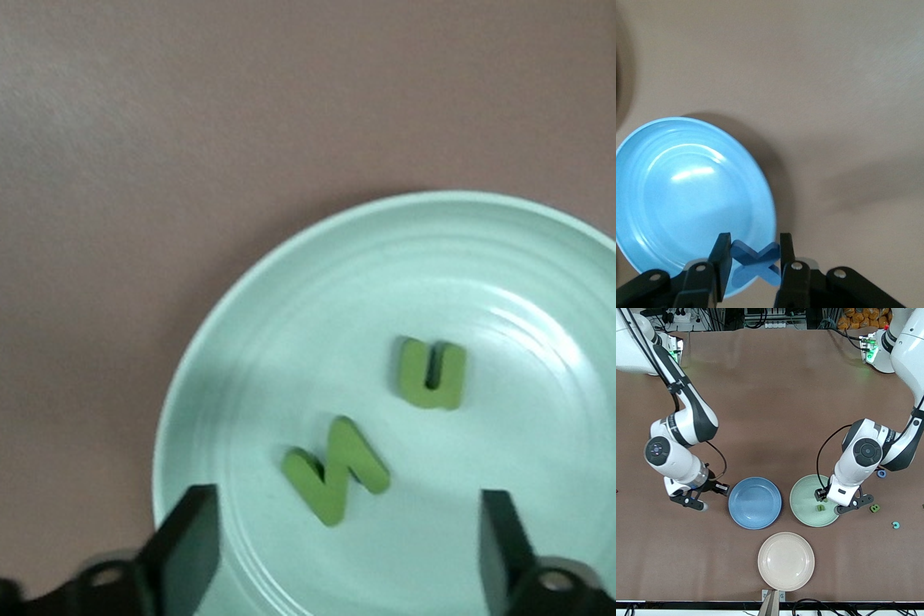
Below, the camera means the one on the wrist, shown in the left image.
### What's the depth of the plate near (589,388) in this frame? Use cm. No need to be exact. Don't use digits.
twenty-two centimetres

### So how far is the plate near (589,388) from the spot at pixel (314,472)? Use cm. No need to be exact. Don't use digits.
eleven centimetres

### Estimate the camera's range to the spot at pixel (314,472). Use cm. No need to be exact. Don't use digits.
twenty-two centimetres

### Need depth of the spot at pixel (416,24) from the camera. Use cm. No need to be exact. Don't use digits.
twenty-one centimetres

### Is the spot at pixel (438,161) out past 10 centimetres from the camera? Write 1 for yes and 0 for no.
1

